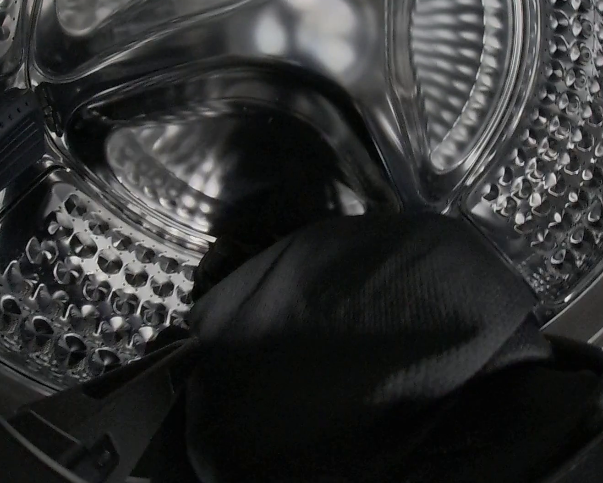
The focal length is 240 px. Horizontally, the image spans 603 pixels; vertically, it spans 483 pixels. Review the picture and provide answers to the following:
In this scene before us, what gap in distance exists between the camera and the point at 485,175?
0.714ft

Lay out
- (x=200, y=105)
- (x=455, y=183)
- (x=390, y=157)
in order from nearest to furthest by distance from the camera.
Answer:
(x=200, y=105) → (x=390, y=157) → (x=455, y=183)

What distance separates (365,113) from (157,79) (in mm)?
162

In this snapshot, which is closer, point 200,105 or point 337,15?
point 337,15

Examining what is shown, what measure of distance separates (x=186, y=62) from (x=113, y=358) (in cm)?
21.7

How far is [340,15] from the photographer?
11.5 cm

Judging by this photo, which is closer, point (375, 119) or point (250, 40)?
point (250, 40)

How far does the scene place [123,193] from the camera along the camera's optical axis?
8.00 inches

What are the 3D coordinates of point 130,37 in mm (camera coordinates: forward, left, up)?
(112, 125, 143)

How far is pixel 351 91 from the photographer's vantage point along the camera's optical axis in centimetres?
15.4

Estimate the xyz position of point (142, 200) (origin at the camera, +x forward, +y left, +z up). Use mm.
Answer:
(217, 164, 40)

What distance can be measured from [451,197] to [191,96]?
286 mm

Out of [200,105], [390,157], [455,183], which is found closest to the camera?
[200,105]

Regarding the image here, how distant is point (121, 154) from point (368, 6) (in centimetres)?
23.7

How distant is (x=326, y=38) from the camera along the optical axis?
0.412 ft

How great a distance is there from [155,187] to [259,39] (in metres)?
0.169

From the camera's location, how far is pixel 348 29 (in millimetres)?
122

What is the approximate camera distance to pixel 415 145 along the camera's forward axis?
0.644 ft

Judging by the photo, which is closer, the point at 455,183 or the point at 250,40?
the point at 250,40

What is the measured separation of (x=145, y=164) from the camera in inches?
7.66

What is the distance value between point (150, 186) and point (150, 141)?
0.162ft

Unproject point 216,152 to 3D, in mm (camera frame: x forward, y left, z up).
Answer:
(197, 76, 78)

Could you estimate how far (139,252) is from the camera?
7.99 inches
